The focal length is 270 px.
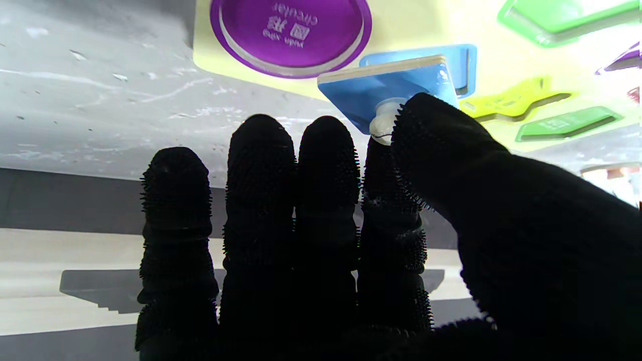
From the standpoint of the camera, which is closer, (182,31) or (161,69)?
(182,31)

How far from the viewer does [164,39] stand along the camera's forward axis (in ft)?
0.319

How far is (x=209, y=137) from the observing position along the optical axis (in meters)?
0.189

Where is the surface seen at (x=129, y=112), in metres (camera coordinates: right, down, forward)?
(-0.104, -0.040, 0.152)

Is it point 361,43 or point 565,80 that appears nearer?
point 361,43

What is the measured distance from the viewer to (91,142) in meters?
0.195

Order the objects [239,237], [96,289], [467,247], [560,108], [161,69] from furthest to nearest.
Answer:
[96,289], [560,108], [161,69], [239,237], [467,247]

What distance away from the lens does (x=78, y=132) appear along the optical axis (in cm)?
17.9

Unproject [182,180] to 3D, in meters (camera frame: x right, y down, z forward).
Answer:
(-0.048, -0.001, 0.099)

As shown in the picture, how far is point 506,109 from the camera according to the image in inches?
5.77

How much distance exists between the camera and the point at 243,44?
96 millimetres

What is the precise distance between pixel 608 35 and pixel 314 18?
0.103 metres

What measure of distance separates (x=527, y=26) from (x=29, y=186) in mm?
402

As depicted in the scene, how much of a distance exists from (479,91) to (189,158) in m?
0.132

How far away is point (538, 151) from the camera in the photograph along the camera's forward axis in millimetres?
221

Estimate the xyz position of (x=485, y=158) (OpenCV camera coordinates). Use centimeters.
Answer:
(3.9, -0.6, 6.3)

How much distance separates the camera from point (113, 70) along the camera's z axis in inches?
4.53

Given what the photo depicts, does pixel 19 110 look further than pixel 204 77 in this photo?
Yes

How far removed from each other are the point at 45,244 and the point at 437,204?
0.366 meters

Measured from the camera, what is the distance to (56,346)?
0.267 metres

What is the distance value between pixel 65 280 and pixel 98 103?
24.0 cm

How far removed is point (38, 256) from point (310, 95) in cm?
32.3

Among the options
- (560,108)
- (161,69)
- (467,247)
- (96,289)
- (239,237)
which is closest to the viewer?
(467,247)
